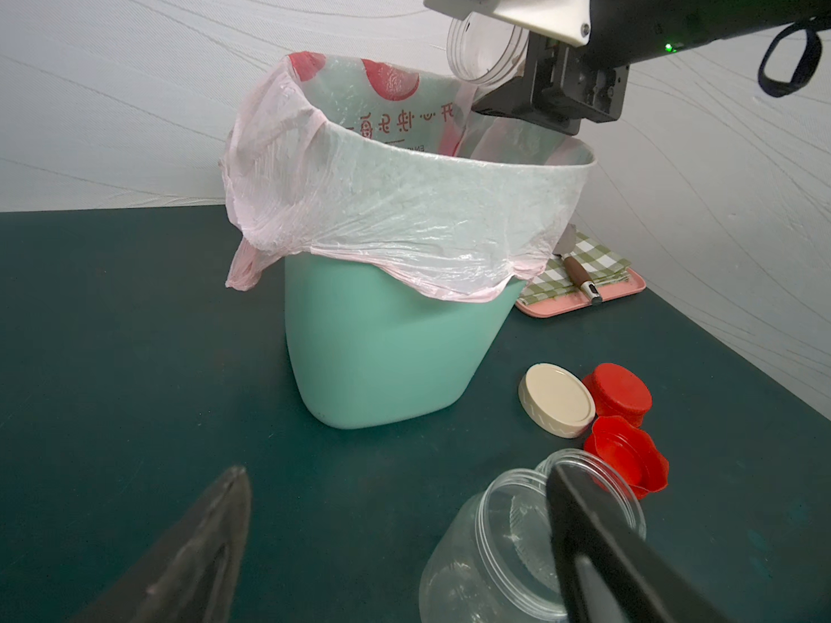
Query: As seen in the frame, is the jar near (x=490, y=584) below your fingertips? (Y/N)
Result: Y
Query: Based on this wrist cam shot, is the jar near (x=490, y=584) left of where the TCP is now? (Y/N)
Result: N
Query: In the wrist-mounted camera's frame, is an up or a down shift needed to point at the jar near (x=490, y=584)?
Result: Down
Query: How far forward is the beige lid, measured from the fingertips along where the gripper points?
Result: 25.4 cm
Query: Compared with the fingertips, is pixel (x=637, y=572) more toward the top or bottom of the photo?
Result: Bottom
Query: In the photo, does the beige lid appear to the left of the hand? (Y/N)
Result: N
